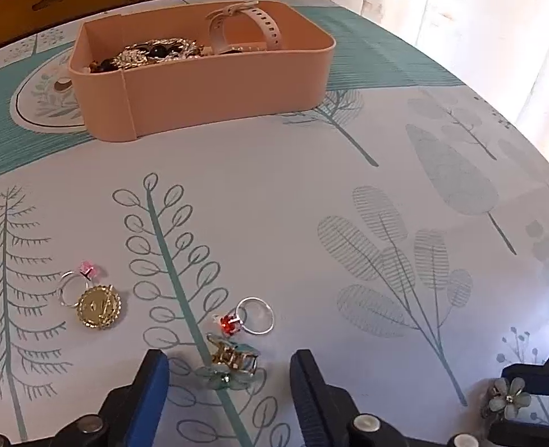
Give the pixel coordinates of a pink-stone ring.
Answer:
[76,281]

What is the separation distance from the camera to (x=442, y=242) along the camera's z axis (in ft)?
0.564

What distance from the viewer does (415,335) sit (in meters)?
0.138

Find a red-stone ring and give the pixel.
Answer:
(250, 317)

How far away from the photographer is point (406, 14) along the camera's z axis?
489 mm

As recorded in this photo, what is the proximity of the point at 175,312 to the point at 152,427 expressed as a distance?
55 mm

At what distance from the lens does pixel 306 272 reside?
15.1 cm

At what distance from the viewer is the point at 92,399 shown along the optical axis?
0.344 feet

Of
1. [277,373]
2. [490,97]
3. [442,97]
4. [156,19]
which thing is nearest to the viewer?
[277,373]

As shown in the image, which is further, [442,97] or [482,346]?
[442,97]

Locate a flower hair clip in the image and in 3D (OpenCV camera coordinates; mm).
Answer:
[230, 362], at (-15, 50, 116)

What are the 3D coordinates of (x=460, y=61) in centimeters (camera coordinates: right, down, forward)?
(28.7, -25.0, 42.8)

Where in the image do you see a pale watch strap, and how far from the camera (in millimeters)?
[245,25], 283 millimeters

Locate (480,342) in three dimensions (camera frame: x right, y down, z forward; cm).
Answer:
(10.2, 5.3, 13.8)

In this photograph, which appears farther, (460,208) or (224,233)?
(460,208)

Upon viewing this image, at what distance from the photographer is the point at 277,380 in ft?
0.394

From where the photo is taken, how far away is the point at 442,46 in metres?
0.445

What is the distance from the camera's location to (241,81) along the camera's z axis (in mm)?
196

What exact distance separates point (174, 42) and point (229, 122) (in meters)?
0.100

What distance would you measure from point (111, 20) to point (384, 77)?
0.790 feet

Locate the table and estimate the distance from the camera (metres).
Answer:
[351,163], 0.201 metres

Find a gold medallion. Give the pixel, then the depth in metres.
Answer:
[99,306], 0.126 metres

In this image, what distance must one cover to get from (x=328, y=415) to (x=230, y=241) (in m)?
0.094
